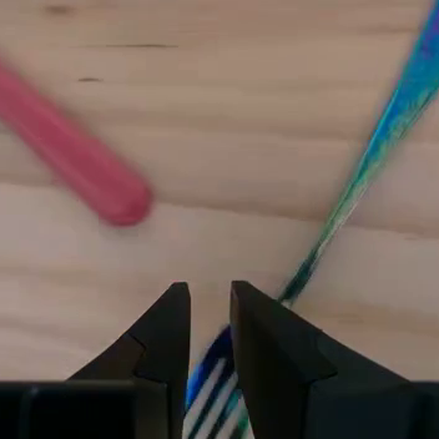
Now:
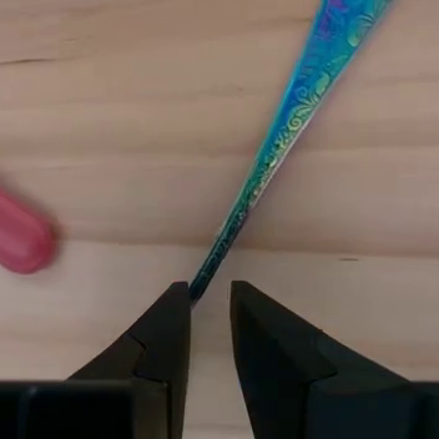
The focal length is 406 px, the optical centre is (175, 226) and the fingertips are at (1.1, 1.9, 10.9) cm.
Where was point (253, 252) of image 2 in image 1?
[350, 228]
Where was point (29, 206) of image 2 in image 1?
[131, 170]
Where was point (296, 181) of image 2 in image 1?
[396, 169]
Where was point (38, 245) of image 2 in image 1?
[134, 204]
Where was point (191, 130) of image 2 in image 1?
[296, 116]
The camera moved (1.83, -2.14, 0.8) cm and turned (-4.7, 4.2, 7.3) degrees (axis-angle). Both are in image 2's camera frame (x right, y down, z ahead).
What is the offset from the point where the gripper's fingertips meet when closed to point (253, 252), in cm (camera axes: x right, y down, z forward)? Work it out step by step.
Same point in image 1: (350, 228)
Lens distortion: small
Without the rotation = (350, 228) rotated by (4.7, -4.2, -7.3) degrees = (313, 175)
Parallax in y = 175 - 252 = -77 px
Pixels from centre = 175 - 226 = -51 px
Depth = (focal length × move down - pixels from centre × move ahead) / parallax = (406 × (-2.14) - (-51) × 0.8) / (-77) = (-868.84 - (-40.8)) / (-77) = -828.04 / (-77) = 10.8 cm
Right of the camera = (x - centre x) × depth / focal length = (253 - 175) × 10.8 / 406 = 2.1 cm
Down from the camera = (y - centre y) × depth / focal length = (252 - 226) × 10.8 / 406 = 0.7 cm
Offset = (right, down, depth) - fingertips = (2.1, 0.7, 10.8) - (1.1, 1.9, 10.9) = (1.0, -1.2, -0.1) cm
Between the fingers? maybe
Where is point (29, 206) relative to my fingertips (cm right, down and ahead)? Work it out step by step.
Same point in image 1: (131, 170)
Lens distortion: small
Without the rotation = (131, 170) rotated by (4.7, -4.2, -7.3) degrees = (91, 143)
Parallax in y = 143 - 206 = -63 px
Pixels from centre = 143 - 226 = -83 px
Depth = (focal length × move down - pixels from centre × move ahead) / parallax = (406 × (-2.14) - (-83) × 0.8) / (-63) = (-868.84 - (-66.4)) / (-63) = -802.44 / (-63) = 12.7 cm
Right of the camera = (x - centre x) × depth / focal length = (29 - 175) × 12.7 / 406 = -4.6 cm
Down from the camera = (y - centre y) × depth / focal length = (206 - 226) × 12.7 / 406 = -0.6 cm
Offset = (right, down, depth) - fingertips = (-4.6, -0.6, 12.7) - (1.1, 1.9, 10.9) = (-5.7, -2.5, 1.8) cm
Between the fingers? no
